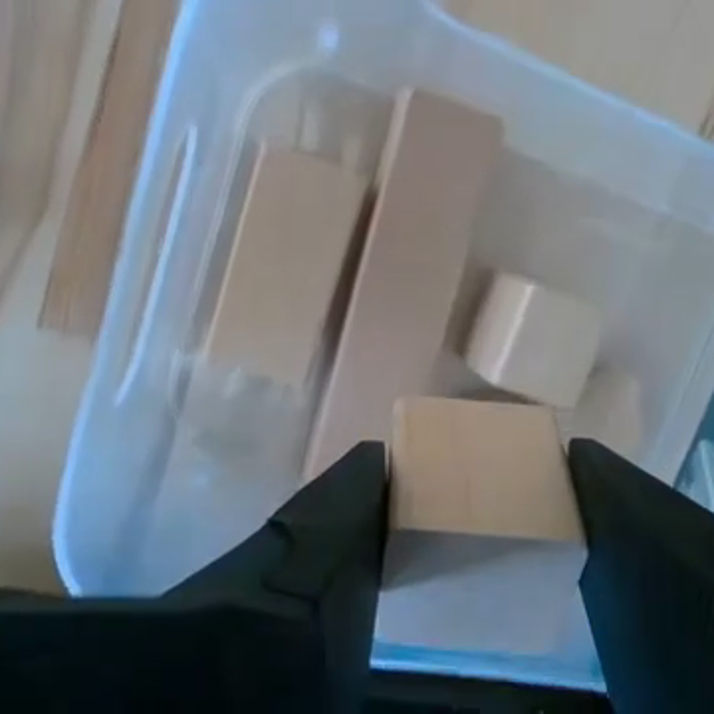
the plain tan cube at <484, 546> width, estimated - 1 in
distant one of the plain tan block at <538, 328>, the plain tan cube at <484, 546> - the plain tan block
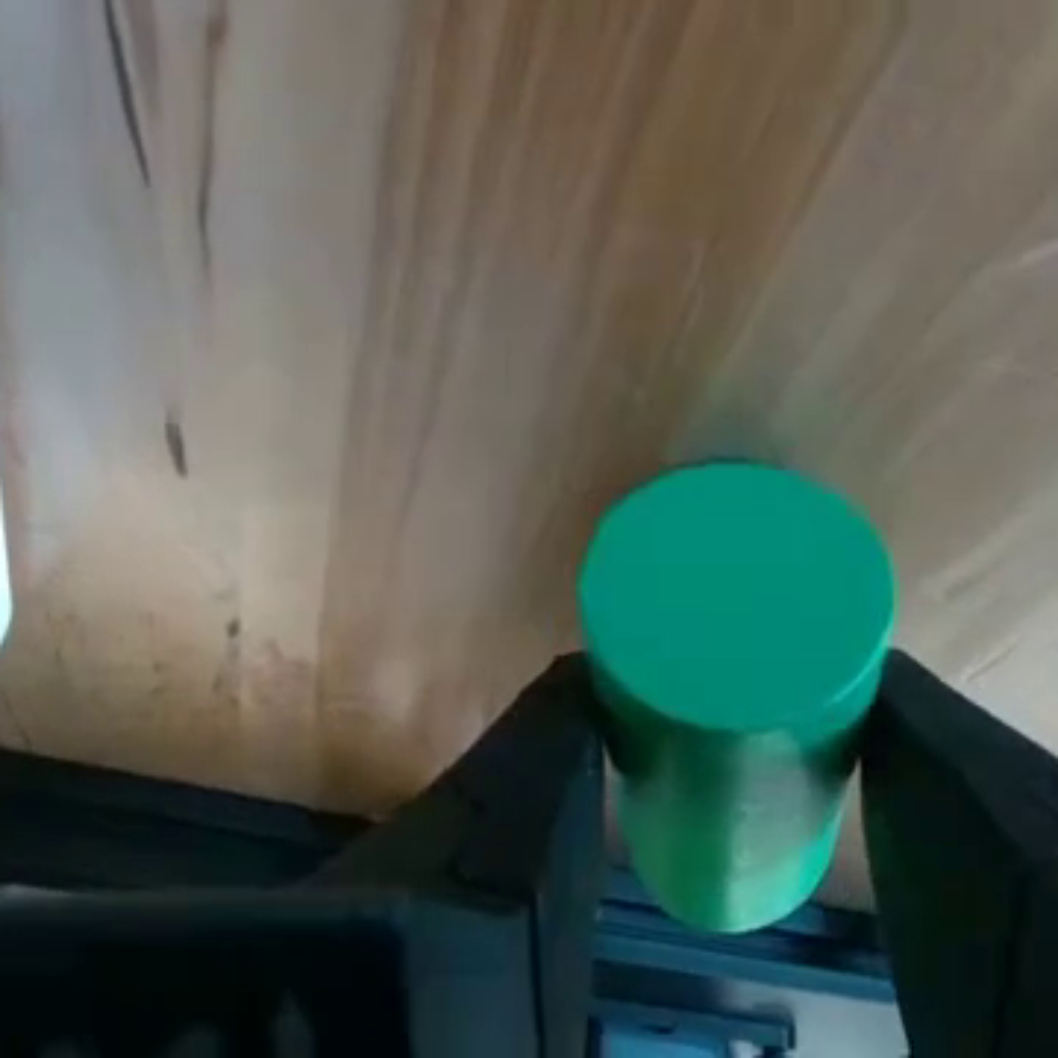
the green cylinder width, estimated - 1 in
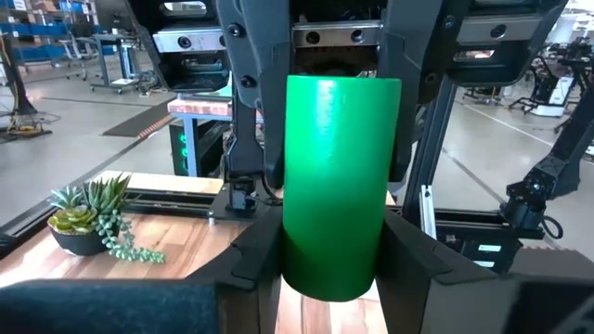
the green cylinder block width, estimated - 1 in
